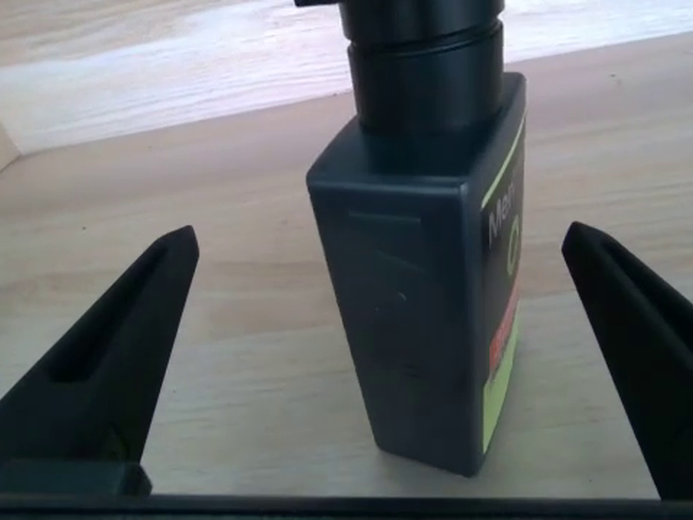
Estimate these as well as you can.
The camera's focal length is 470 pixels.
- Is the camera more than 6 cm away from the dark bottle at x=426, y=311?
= Yes
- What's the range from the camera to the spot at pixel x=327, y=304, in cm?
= 20.9
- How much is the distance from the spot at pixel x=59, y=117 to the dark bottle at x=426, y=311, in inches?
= 18.6
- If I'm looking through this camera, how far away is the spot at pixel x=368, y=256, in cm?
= 9.6
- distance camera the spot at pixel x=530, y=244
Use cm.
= 21.8
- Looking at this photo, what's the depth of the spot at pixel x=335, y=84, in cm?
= 42.7
